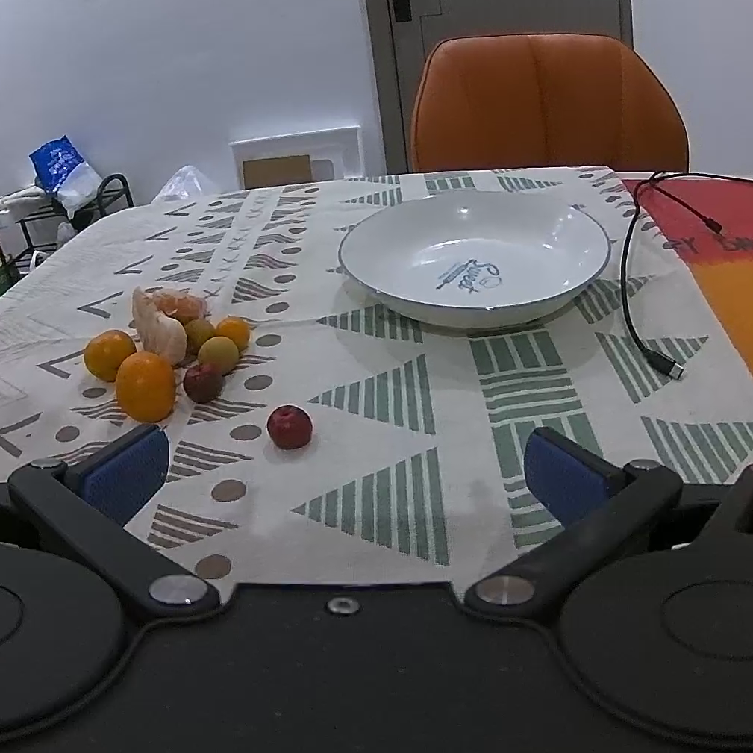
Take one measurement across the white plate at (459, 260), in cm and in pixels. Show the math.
Actual span ≈ 19.9 cm
Edge pixels: (339, 259), (608, 259)
Apparent span = 608 − 339 = 269 px
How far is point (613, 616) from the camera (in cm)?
4.8
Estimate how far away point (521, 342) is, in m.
0.358
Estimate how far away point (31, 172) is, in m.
2.075
